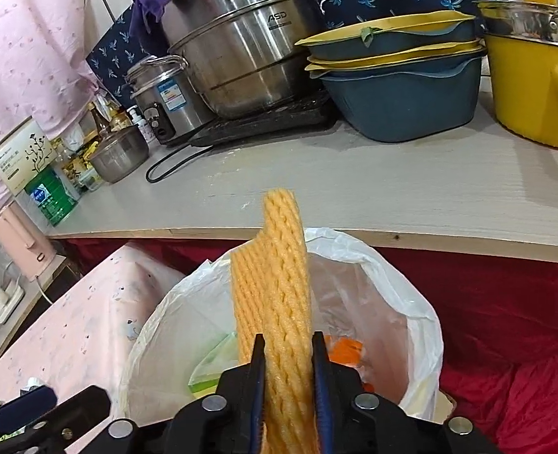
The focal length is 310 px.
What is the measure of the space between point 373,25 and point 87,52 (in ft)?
4.16

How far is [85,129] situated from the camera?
44.29 inches

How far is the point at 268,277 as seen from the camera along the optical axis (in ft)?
0.41

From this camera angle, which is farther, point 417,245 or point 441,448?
point 417,245

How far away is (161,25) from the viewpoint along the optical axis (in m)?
0.43

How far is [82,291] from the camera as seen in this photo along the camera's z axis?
42.9 cm

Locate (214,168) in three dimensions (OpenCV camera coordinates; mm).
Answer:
(-105, -97, 492)

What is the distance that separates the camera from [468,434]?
0.05 m

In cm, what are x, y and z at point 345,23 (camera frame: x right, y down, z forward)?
(16.0, -52.9, 64.7)

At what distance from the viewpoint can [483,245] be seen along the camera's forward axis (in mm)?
189

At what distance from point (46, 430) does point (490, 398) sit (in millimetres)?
687

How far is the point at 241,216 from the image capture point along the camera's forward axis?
1.086ft

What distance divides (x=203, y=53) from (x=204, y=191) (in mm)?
233

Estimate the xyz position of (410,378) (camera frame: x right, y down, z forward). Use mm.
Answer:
(73, 82, 143)

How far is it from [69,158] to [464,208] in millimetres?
1239

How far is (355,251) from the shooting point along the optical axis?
0.22 meters

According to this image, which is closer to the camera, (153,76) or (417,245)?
(417,245)

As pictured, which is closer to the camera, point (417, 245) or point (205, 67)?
point (417, 245)

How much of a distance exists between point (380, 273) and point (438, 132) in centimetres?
23.3

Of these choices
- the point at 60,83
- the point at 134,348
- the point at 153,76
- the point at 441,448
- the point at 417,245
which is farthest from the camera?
the point at 60,83

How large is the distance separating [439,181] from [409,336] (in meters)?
0.16

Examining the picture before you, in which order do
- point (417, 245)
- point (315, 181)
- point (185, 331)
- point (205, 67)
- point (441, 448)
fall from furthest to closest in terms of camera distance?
point (205, 67)
point (315, 181)
point (185, 331)
point (417, 245)
point (441, 448)

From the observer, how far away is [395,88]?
0.28 m
